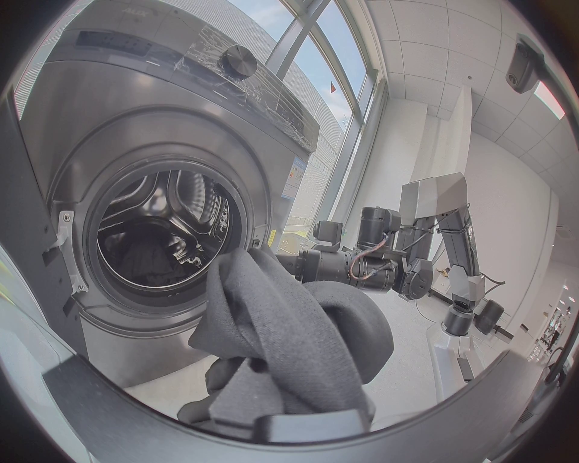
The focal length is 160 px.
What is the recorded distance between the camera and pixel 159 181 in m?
0.372

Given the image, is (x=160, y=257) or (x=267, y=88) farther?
(x=160, y=257)

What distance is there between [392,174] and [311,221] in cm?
139.7

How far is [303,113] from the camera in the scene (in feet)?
1.061

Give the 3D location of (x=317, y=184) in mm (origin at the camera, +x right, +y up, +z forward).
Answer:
(353, 549, 1816)

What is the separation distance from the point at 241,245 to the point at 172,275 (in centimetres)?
21.6

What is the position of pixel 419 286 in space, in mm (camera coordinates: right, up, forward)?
(199, -84, 185)

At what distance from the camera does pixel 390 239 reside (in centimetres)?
19.4

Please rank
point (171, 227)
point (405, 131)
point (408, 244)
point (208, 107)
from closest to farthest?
point (208, 107) → point (408, 244) → point (171, 227) → point (405, 131)

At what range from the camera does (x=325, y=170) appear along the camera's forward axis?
1.842m

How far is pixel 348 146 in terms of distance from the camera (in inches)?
76.07

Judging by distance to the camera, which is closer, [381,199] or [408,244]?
[408,244]

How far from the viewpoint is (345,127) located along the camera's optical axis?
5.985ft

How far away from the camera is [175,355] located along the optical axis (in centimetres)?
30.5

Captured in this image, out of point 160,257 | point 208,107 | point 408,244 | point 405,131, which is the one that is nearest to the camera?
point 208,107

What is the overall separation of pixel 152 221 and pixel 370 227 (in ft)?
1.888

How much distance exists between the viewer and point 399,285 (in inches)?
7.60

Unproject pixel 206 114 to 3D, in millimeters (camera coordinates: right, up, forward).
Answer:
(-120, 170, 179)

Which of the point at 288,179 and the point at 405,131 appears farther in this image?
the point at 405,131

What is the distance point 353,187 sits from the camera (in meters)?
2.117

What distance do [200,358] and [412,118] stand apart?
3.299m

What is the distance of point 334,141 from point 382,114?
1.185 meters
